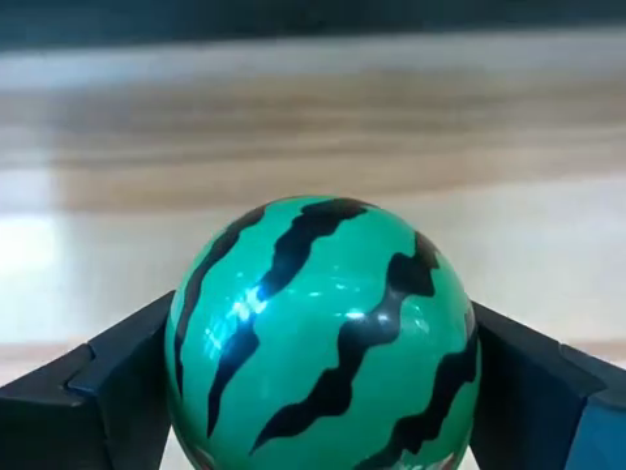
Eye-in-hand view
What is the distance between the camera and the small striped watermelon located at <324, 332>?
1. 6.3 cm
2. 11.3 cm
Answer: 1. 6.3 cm
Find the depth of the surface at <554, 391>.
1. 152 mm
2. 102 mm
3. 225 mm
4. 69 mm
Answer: 4. 69 mm
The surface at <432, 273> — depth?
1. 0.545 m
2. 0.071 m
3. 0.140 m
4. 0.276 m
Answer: 2. 0.071 m
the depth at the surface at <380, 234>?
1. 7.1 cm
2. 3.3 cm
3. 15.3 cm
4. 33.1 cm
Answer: 1. 7.1 cm
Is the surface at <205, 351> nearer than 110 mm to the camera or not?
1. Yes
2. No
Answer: 1. Yes
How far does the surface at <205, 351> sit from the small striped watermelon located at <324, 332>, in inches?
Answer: 0.8 in
